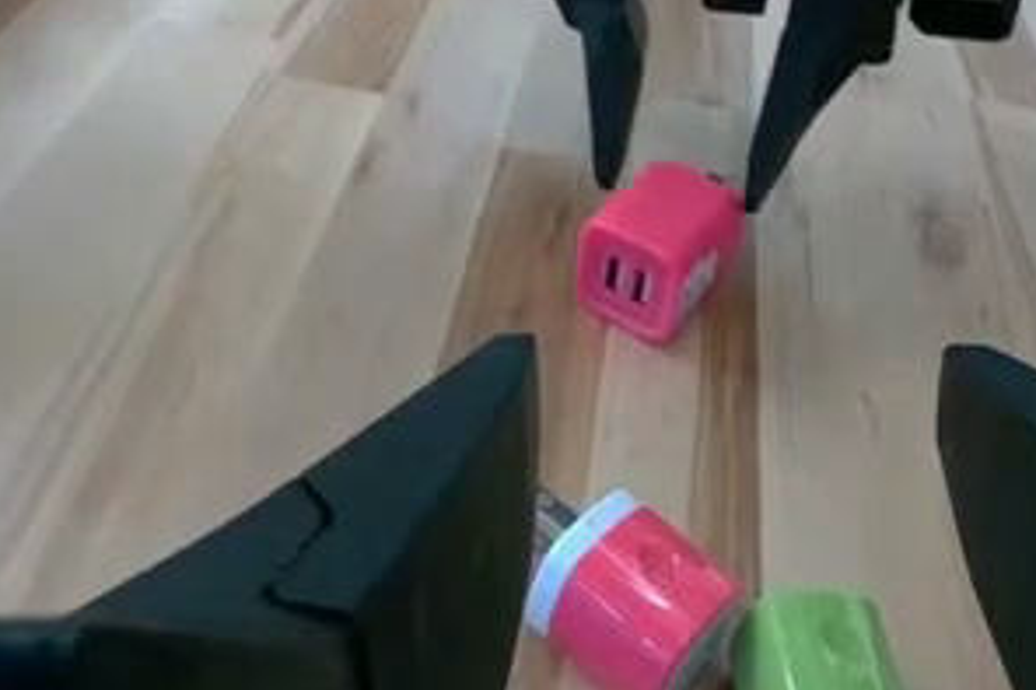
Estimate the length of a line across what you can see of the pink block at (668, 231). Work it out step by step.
True size ~ 5.2 cm
Edges: (602, 313), (711, 180)
Size in the image = sqrt((711 - 602)**2 + (313 - 180)**2) = 172 px
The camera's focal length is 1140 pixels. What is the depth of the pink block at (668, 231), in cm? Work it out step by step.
Distance from the camera = focal length * true size / size in the image = 1140 * 5.2 / 172 = 34.5 cm
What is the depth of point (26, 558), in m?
0.253
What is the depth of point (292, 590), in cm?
6.2
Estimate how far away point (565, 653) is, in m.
0.246
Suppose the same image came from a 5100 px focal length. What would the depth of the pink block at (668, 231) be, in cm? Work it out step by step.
Distance from the camera = focal length * true size / size in the image = 5100 * 5.2 / 172 = 154.2 cm
